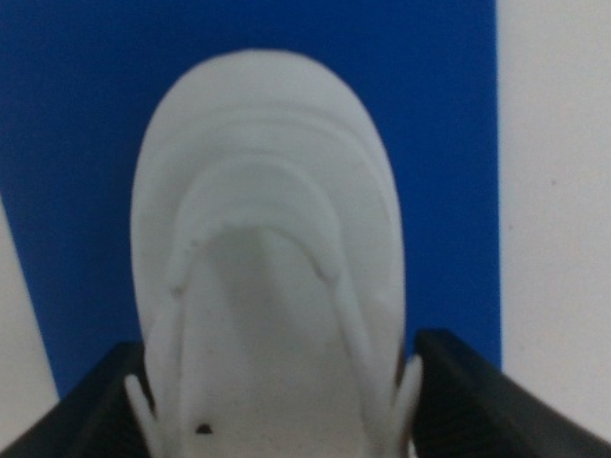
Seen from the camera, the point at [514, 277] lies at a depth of 15 centimetres.
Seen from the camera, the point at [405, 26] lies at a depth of 13 centimetres.
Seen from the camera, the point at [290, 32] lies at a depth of 13 centimetres.
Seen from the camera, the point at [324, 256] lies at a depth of 12 centimetres.
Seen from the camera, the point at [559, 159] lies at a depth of 14 centimetres.
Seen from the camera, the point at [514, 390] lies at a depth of 9 centimetres.
